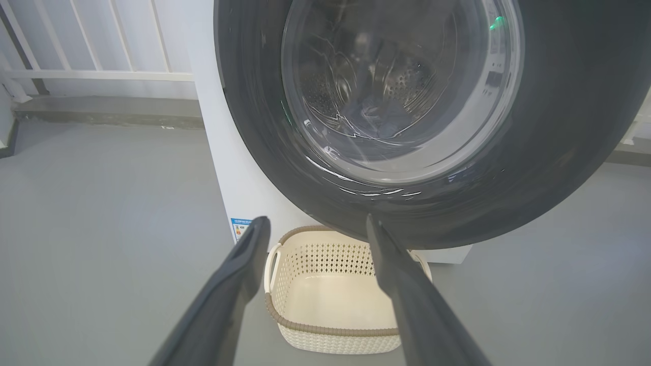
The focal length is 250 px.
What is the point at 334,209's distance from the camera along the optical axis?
435 mm

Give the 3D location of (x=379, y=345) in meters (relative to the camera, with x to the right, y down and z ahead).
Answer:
(0.086, 0.272, 0.401)

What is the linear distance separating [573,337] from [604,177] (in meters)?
1.013

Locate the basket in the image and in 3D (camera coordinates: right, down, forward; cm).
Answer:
[330, 330], at (0.7, 22.3, 36.3)

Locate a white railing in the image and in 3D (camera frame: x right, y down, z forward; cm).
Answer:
[101, 71], at (-95.9, -46.0, 101.6)

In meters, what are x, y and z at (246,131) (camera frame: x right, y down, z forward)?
(-0.127, -0.076, 0.403)

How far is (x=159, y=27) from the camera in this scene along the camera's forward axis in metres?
0.906

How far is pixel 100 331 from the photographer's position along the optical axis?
1.530 feet

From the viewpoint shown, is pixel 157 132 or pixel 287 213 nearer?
pixel 287 213

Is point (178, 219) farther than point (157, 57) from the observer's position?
No

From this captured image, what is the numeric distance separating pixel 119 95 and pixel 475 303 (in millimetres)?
1599

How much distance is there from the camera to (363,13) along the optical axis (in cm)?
35.5

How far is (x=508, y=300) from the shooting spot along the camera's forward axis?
0.560m

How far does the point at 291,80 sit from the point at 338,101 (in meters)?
0.090

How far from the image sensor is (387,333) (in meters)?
0.365

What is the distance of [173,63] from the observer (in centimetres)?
99.6

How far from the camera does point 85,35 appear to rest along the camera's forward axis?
0.926 meters

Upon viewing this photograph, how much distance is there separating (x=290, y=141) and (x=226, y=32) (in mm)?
180

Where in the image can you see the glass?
(381, 120)

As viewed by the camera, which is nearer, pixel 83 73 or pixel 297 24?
pixel 297 24
